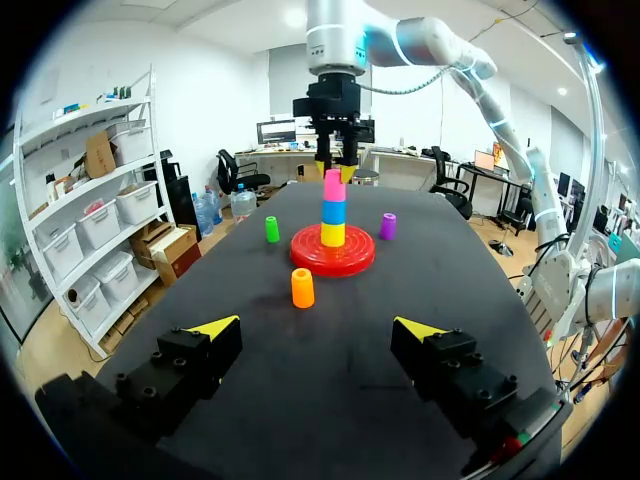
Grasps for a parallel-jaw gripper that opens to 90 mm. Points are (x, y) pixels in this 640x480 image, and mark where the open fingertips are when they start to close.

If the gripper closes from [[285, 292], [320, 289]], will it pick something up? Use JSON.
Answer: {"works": true}

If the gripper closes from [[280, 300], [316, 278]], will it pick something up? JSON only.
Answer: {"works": true}

